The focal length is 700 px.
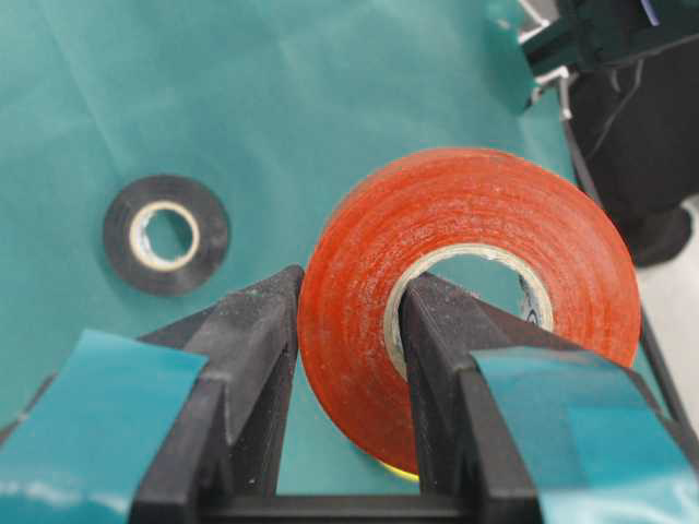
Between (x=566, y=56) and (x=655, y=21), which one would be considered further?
(x=566, y=56)

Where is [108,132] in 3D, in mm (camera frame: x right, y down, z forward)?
(-130, -70, 392)

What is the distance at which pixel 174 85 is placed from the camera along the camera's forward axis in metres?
0.389

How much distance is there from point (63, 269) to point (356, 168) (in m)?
0.178

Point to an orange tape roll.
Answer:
(470, 218)

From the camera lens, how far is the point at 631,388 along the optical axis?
81 mm

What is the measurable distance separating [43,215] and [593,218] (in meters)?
0.343

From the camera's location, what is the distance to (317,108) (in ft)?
1.282

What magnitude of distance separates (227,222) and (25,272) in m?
0.123

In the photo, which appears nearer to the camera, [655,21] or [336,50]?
[655,21]

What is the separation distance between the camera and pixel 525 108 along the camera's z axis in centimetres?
38.7

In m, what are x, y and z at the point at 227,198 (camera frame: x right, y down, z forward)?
(-0.063, -0.033, 0.397)

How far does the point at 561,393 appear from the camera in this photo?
81 millimetres

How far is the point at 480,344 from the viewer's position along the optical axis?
0.102 meters

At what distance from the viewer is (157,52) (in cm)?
38.7

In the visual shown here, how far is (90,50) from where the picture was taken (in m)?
0.386

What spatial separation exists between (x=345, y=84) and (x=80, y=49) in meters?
0.149

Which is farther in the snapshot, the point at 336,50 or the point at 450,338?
the point at 336,50
